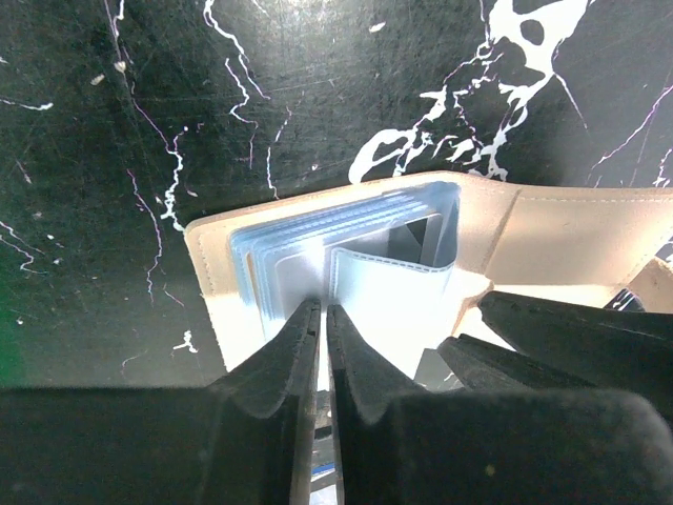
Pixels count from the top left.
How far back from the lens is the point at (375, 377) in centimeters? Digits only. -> 8.5
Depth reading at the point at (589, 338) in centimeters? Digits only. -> 13.4
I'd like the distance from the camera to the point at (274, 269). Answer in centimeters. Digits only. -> 13.1
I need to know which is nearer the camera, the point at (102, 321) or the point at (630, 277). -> point at (102, 321)
